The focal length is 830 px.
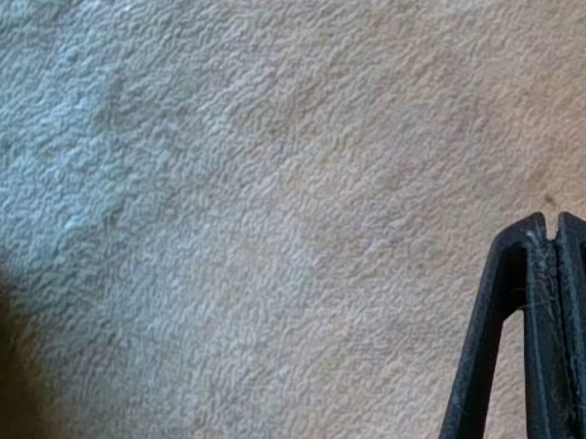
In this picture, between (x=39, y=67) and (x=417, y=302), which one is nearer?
(x=417, y=302)

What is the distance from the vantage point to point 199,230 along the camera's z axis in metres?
0.669

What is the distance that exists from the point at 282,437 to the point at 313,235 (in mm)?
157

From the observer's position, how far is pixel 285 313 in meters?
0.649

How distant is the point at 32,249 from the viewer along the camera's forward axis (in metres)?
0.696

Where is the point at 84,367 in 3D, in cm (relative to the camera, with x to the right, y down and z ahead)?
(-15.6, 11.6, 67.8)

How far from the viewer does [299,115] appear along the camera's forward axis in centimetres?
66.2

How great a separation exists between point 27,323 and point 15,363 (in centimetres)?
3.2

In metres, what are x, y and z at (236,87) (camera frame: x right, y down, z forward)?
(-0.040, -0.101, 0.674)

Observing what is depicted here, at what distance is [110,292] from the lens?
2.228 feet

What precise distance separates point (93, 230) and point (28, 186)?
0.061 meters

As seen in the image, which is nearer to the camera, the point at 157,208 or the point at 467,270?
the point at 467,270

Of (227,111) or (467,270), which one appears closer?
(467,270)

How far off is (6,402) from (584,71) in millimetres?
515

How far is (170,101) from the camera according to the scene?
0.683 metres

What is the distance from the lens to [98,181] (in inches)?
27.14

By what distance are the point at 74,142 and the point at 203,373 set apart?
0.206m

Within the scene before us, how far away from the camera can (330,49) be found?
2.171 ft

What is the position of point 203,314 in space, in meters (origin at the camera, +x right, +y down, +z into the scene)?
(-0.066, 0.074, 0.662)

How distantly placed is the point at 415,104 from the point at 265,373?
9.38 inches

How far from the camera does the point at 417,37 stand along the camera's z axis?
649 millimetres
